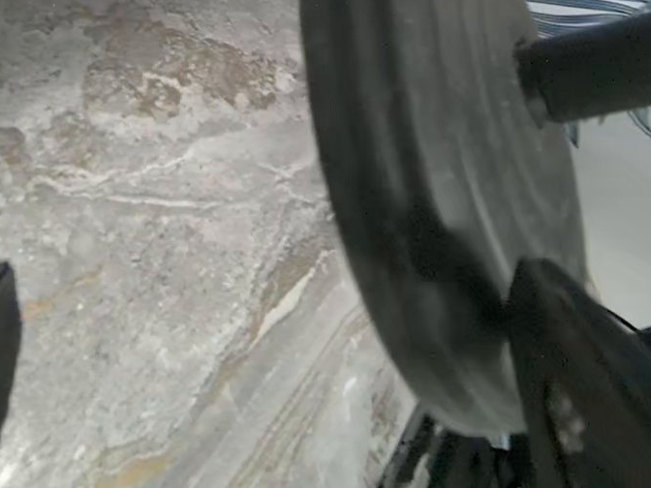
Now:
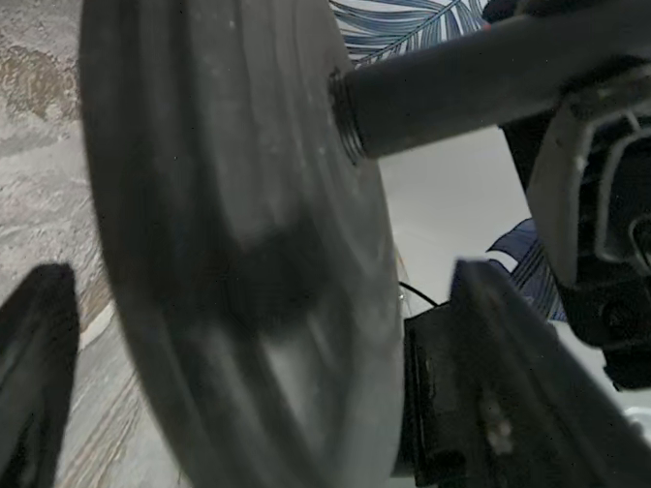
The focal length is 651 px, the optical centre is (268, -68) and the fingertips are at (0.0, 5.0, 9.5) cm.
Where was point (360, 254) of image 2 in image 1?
[540, 200]
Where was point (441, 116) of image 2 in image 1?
[629, 85]
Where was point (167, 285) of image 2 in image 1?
[370, 186]
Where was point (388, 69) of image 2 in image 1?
[575, 39]
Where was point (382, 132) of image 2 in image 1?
[567, 99]
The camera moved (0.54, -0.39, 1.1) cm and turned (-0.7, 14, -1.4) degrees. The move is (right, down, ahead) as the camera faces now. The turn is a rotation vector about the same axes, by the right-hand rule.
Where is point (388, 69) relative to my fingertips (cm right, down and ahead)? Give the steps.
Match in image 1: (575, 39)
Lens distortion: small, but non-square pixels can throw off triangulation
Depth by eye ≈ 12.2 cm
Right of the camera ≈ 2.3 cm
Down from the camera ≈ 2.4 cm
Offset = (right, down, depth) - fingertips = (2.3, 2.4, 12.2) - (0.0, 5.0, 9.5) = (2.3, -2.6, 2.7) cm
Would closing now pinch that exact spot? no
